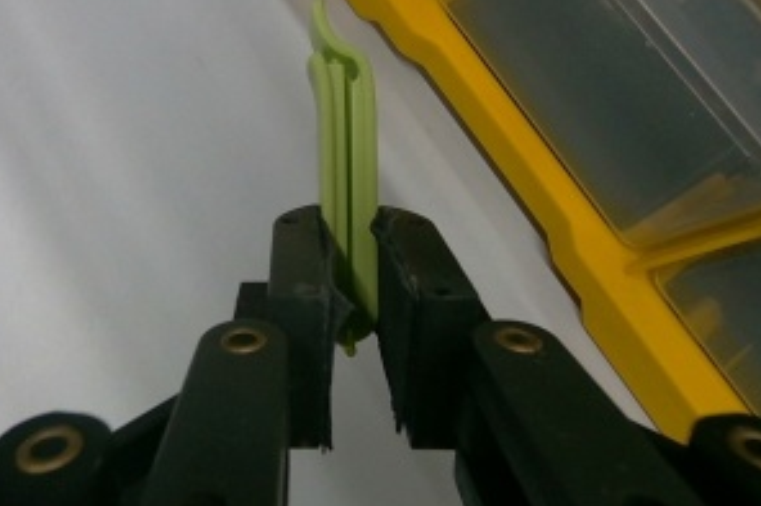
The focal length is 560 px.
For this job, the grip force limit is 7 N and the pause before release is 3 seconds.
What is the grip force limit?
The grip force limit is 7 N.

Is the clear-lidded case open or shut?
It is shut.

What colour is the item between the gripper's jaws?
Light green.

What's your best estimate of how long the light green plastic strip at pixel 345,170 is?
1.6 inches

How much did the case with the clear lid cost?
I can't tell the case's price from the photo.

